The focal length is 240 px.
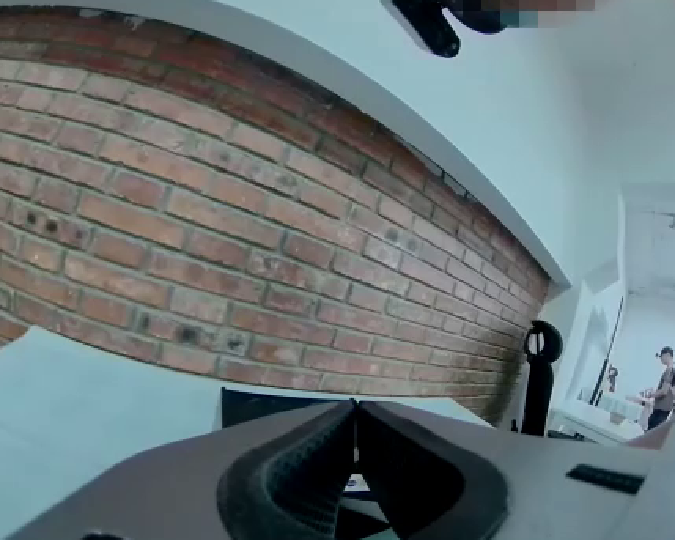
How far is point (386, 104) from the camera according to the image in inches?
17.37

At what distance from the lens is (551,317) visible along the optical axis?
1.014 m

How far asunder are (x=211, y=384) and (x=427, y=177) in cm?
74.9

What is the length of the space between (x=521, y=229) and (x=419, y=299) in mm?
477

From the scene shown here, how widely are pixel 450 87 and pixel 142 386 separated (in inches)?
35.77

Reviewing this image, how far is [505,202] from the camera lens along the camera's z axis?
1.971ft

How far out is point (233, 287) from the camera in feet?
1.502

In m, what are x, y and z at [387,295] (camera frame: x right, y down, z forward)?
(0.132, 0.066, 0.610)

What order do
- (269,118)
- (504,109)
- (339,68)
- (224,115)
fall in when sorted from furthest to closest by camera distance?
(504,109), (269,118), (224,115), (339,68)

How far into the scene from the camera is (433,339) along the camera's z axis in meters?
0.699

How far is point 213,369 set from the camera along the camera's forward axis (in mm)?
448

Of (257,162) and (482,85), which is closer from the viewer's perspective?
(257,162)

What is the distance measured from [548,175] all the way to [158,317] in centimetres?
131.6

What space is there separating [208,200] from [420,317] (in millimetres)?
616

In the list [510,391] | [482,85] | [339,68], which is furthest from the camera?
[510,391]

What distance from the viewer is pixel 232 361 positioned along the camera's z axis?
0.463 metres

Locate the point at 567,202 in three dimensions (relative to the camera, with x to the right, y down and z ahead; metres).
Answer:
(1.091, -0.347, 0.836)

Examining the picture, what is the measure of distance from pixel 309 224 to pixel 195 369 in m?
0.390

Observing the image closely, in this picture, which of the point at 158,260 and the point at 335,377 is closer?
the point at 158,260

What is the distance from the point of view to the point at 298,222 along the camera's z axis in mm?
500

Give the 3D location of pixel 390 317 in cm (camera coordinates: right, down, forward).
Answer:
(14.4, 12.8, 62.1)

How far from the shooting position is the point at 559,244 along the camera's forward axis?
2.666ft
